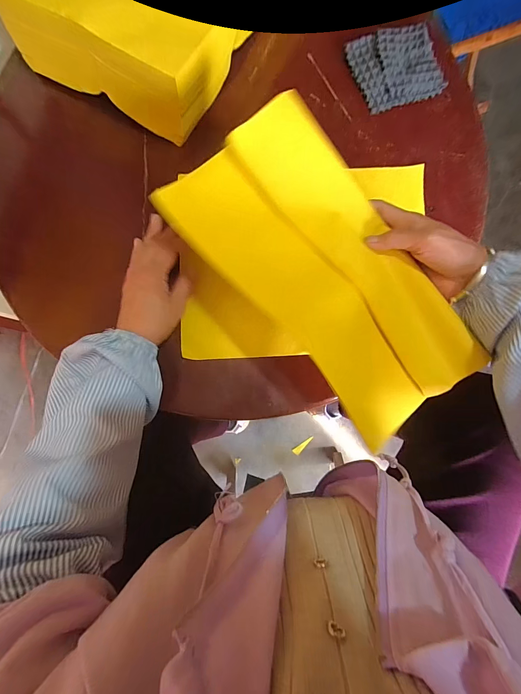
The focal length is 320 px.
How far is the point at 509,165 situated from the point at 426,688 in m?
1.366

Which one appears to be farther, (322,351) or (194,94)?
(194,94)

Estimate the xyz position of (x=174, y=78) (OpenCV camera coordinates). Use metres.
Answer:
(-0.096, -0.299, 0.353)

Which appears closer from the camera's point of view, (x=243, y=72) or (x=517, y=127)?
(x=243, y=72)

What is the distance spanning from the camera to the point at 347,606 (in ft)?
0.689

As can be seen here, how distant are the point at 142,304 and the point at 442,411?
474 millimetres

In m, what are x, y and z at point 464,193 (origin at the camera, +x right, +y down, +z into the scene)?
(0.302, -0.227, 0.468)

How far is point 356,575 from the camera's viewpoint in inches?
9.15

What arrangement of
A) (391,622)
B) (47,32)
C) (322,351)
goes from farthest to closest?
1. (47,32)
2. (322,351)
3. (391,622)

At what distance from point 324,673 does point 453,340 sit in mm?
301

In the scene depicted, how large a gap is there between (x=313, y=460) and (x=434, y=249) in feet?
2.414

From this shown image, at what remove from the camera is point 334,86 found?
1.575 ft

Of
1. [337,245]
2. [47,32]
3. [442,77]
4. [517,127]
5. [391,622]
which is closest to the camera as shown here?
[391,622]

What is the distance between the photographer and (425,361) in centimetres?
35.1

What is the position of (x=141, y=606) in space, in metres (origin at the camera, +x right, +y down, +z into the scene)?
(-0.074, 0.162, 0.199)

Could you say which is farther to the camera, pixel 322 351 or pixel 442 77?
pixel 442 77

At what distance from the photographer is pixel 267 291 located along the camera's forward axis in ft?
1.016

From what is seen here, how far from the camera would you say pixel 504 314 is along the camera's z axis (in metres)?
0.300

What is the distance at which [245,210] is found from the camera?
0.327 meters

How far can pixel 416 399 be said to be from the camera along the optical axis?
13.89 inches

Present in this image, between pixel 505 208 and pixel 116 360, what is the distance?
50.77 inches

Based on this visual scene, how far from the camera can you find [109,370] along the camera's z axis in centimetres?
32.5

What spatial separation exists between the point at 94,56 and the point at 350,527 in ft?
1.922
